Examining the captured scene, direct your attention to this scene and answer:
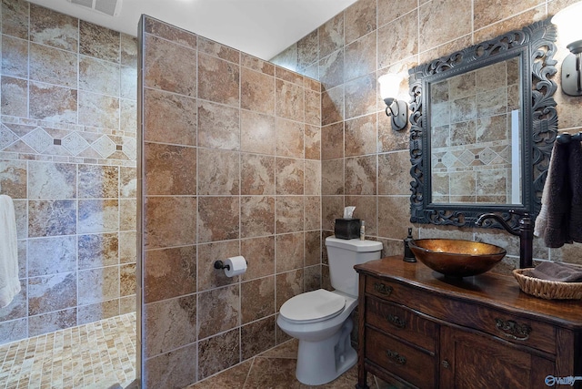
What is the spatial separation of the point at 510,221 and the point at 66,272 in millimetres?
3309

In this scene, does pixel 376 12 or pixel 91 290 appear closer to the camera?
pixel 376 12

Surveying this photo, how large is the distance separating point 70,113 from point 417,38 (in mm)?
2887

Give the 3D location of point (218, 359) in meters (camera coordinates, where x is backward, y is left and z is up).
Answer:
(-1.90, 0.49, -1.12)

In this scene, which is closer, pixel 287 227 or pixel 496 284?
pixel 496 284

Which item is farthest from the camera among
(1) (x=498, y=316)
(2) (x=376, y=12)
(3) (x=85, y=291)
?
(3) (x=85, y=291)

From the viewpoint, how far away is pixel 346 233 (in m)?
2.08

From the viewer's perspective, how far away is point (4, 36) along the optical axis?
86.8 inches

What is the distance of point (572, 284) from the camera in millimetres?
994

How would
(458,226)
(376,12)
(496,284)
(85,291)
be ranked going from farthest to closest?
(85,291) → (376,12) → (458,226) → (496,284)

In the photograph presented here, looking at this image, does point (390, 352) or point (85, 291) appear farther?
point (85, 291)

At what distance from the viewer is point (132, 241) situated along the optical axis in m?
2.78

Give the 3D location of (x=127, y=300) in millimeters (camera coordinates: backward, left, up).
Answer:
(-2760, 1620, -1047)

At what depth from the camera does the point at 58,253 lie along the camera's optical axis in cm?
241

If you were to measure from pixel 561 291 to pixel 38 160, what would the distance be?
3.42 m

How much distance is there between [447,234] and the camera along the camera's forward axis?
1686 mm

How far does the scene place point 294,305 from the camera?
1.86 meters

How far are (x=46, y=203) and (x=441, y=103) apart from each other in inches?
124

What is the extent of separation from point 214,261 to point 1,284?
114cm

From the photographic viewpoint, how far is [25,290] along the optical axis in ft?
7.41

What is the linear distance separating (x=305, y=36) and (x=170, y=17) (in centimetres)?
122

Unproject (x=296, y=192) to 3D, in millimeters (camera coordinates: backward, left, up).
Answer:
(-2357, -50, 15)

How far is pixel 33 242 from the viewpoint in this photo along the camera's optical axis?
2305 millimetres
